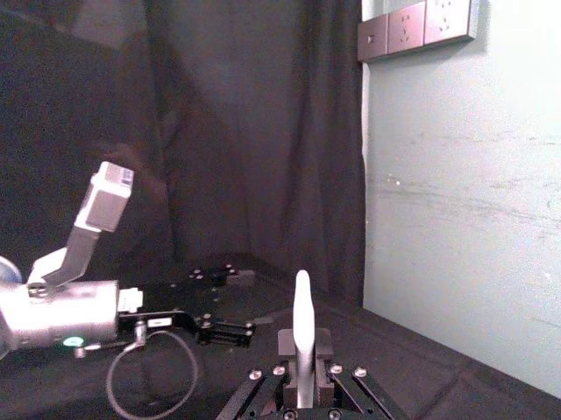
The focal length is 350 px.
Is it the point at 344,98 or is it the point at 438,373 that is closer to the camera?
the point at 438,373

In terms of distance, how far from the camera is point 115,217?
0.884 feet

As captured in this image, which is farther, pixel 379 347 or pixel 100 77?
pixel 100 77

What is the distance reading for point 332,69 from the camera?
0.84 m

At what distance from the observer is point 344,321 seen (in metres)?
0.54

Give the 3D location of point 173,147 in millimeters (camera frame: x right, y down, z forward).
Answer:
(-235, -141, 767)

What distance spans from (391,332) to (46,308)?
1.421 ft

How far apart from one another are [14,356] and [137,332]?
28.1cm

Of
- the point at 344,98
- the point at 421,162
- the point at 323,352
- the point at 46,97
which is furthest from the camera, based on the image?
the point at 344,98

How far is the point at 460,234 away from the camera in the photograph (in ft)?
2.43

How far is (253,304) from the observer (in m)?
0.61

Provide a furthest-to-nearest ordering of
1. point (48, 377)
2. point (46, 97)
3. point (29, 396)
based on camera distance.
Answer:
point (46, 97)
point (48, 377)
point (29, 396)

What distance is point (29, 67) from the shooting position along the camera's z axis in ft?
2.01

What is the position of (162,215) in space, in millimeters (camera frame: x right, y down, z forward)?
(-269, 11, 791)

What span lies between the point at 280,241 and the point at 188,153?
32.4cm

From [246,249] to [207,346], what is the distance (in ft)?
1.42

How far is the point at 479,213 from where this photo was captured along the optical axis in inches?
27.69

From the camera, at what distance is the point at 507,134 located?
646mm

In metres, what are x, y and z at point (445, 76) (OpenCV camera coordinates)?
(0.349, -0.283, 0.720)

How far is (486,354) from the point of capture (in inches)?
28.63

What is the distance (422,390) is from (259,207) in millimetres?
580

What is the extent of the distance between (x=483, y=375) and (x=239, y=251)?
0.61 m

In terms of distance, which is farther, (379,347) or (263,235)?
(263,235)
